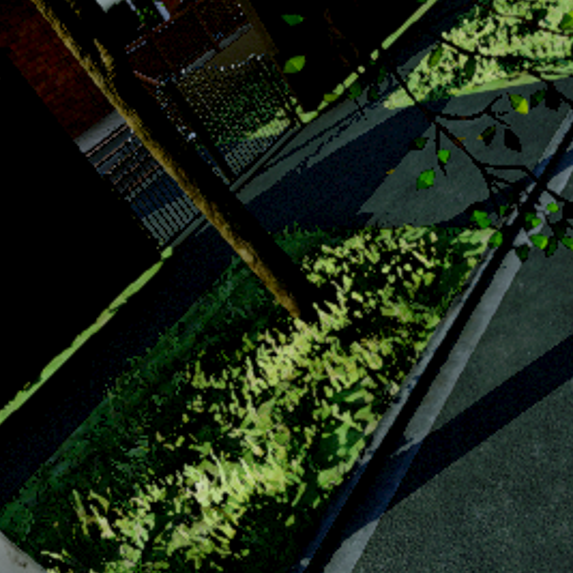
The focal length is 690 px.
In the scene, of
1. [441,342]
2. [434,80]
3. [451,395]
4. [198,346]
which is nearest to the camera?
[451,395]

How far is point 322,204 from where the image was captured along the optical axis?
668 centimetres

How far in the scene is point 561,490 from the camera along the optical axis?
9.86 feet

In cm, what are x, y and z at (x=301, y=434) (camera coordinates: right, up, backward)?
(12, -88, -430)

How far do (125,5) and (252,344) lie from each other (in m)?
10.6

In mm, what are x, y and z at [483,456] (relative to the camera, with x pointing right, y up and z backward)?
(993, -826, -3406)

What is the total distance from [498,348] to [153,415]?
2.64 meters

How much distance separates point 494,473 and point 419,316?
1.33m

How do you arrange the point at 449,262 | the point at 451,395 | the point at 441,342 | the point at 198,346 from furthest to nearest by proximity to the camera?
the point at 198,346, the point at 449,262, the point at 441,342, the point at 451,395

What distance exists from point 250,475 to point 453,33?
6734 mm

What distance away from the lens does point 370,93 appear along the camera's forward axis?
1.86 meters

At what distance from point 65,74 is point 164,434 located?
31.9ft

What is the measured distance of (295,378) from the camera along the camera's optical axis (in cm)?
474

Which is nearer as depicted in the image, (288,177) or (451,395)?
(451,395)

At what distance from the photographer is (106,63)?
4.02 m

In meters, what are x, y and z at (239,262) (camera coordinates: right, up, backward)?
(-0.41, 0.25, -6.57)

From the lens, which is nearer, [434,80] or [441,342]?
[441,342]

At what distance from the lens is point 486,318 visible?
4.21 metres

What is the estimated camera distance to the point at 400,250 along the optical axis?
534 cm

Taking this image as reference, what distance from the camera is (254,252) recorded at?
485cm

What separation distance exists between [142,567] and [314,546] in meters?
1.15

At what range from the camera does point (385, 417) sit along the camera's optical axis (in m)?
3.97

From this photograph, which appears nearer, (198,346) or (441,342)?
(441,342)
